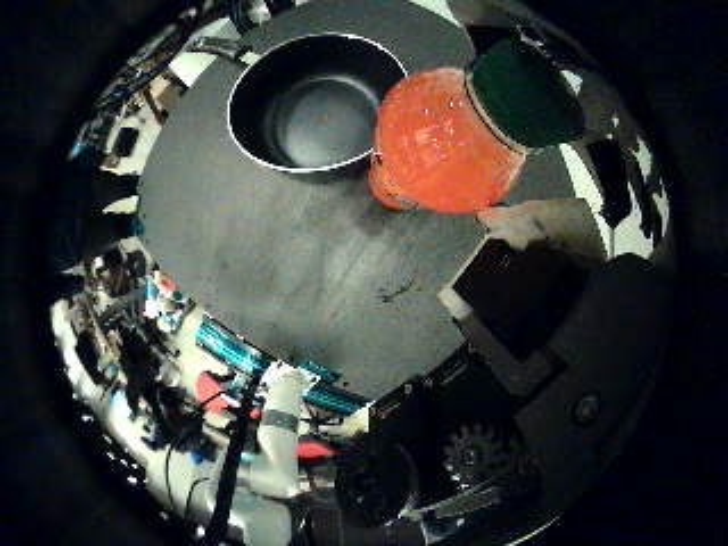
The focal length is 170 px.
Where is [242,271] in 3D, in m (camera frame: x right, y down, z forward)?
(-0.206, 0.003, 0.265)

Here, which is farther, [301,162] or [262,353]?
[262,353]

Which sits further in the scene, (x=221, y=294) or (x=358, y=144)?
(x=221, y=294)

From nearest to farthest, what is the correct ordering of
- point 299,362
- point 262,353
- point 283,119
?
1. point 283,119
2. point 299,362
3. point 262,353

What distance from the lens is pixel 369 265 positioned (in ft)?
0.901

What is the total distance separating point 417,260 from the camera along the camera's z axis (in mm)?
276

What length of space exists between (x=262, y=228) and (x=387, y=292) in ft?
0.744

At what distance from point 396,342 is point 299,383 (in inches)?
12.75

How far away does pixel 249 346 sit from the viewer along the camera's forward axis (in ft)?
1.371

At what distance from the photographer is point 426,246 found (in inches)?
10.67

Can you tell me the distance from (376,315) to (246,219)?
26.8 centimetres

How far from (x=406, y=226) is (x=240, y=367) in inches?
24.99

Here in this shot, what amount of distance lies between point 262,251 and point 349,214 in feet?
0.492

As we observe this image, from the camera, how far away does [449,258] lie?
27.8cm

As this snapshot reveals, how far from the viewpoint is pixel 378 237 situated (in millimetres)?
264

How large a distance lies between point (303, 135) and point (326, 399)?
0.735 metres

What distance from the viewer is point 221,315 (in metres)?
0.285

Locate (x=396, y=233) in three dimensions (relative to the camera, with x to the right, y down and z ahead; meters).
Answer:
(0.053, -0.057, 0.263)

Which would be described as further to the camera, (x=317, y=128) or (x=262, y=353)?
(x=262, y=353)

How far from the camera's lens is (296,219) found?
24.9 cm

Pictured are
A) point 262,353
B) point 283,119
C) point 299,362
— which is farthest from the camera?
point 262,353

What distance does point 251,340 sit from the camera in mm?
303

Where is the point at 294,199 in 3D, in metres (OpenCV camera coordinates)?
(-0.100, -0.106, 0.240)
